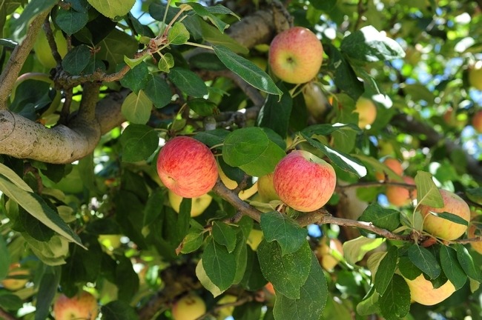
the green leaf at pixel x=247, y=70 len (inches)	3.4
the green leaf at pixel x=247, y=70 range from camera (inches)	36.9
